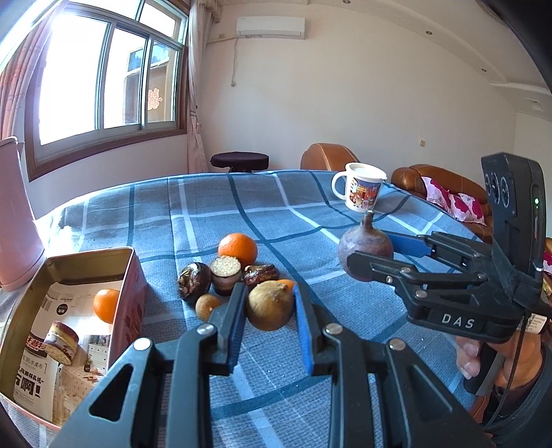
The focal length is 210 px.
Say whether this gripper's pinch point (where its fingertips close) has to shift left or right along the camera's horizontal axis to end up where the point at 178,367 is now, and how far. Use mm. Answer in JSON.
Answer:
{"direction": "left", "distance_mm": 30}

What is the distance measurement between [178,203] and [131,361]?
0.35 m

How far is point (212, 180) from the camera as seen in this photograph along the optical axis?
0.41 metres

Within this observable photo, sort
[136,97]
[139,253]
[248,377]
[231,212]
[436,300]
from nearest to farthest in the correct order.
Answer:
[436,300] < [248,377] < [139,253] < [231,212] < [136,97]

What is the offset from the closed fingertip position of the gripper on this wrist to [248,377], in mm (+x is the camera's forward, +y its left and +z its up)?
(7, 17, -76)

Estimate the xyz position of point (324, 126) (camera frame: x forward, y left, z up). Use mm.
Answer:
(2199, -644, 1288)

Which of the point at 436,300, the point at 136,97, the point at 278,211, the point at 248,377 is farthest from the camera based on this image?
the point at 136,97

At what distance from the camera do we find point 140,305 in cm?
17.8

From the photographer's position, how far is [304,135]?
2.28 meters

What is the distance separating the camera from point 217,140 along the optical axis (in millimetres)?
2349

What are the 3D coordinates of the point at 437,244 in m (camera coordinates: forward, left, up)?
(0.147, -0.152, -0.008)

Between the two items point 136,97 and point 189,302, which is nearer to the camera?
point 189,302

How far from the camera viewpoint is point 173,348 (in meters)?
0.07

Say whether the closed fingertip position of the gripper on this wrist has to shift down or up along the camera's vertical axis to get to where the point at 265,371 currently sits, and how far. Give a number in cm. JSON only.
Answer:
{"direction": "down", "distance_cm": 7.4}

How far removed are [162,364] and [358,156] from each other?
2.73m

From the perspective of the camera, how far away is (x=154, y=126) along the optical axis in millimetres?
1540

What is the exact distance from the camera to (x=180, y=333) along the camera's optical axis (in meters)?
0.17

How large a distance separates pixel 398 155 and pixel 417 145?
0.35 meters

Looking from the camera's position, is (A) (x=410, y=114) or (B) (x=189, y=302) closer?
(B) (x=189, y=302)

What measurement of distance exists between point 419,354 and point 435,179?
2.73 metres

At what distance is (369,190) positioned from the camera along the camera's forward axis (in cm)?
42.3

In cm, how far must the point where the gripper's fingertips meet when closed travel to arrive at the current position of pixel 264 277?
7.4

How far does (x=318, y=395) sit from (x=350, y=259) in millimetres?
110

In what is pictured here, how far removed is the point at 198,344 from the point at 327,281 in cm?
20.3

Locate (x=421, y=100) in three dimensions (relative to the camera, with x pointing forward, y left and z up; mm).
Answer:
(1799, -2006, 1792)

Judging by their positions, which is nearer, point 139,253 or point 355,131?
point 139,253

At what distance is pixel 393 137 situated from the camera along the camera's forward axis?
2.13 meters
